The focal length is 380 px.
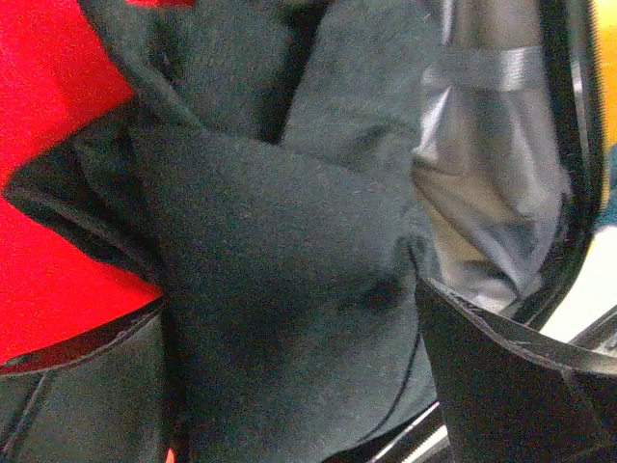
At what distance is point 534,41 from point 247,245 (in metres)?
0.199

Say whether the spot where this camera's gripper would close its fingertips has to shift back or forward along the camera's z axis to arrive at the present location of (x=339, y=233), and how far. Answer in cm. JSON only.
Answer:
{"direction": "back", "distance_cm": 2.4}

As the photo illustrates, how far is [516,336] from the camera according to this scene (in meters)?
0.088

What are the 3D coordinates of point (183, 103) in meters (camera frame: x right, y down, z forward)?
(-0.041, -0.042, 0.120)

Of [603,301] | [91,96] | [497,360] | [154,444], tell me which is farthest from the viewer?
[603,301]

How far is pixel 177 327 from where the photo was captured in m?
0.120

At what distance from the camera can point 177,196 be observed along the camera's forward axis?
113 millimetres

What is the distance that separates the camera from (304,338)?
0.130m

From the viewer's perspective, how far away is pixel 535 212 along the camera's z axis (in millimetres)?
242

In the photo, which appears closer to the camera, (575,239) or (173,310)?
(173,310)

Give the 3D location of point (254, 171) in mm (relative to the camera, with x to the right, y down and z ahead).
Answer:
(-17, -19, 114)

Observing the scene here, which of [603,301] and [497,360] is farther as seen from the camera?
[603,301]

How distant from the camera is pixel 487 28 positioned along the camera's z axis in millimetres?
215

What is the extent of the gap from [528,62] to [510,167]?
6.3cm

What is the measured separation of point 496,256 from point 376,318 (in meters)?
0.145

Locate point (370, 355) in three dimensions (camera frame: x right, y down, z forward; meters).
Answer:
(0.022, 0.045, 0.140)

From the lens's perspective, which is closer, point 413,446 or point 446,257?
point 413,446

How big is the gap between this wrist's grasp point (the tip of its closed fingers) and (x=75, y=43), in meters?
0.134

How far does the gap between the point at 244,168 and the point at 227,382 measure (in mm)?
69

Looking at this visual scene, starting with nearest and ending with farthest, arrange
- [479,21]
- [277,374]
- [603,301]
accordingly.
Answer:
[277,374], [479,21], [603,301]

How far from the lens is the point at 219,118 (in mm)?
126

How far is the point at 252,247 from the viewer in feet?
0.388

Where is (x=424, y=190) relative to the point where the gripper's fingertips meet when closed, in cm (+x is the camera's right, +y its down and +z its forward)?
(8.7, -5.1, 13.6)

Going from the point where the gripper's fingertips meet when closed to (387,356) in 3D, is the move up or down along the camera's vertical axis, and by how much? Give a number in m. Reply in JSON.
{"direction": "down", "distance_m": 0.029}

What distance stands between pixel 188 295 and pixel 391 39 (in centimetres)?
12.2

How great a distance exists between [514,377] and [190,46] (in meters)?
0.131

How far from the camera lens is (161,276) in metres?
0.136
